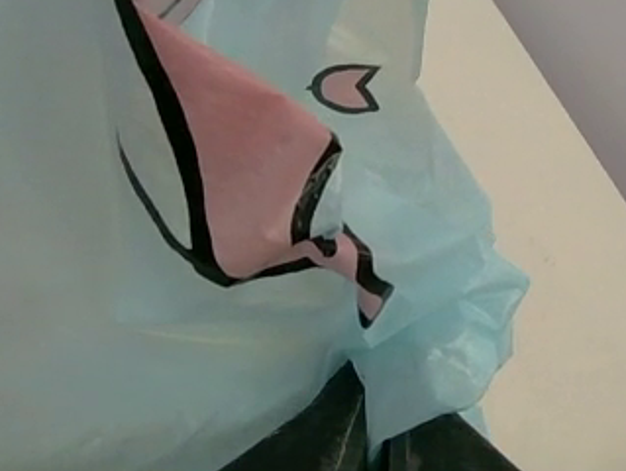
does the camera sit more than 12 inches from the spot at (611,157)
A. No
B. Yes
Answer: B
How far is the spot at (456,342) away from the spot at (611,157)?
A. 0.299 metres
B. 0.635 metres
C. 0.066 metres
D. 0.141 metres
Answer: B
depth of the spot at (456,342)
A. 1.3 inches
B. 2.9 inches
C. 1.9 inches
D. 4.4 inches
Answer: D
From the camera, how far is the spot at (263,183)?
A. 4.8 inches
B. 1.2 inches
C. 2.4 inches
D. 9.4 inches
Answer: A
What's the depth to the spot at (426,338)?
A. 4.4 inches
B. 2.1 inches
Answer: A
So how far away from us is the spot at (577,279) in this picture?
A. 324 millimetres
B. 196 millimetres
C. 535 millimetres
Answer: C
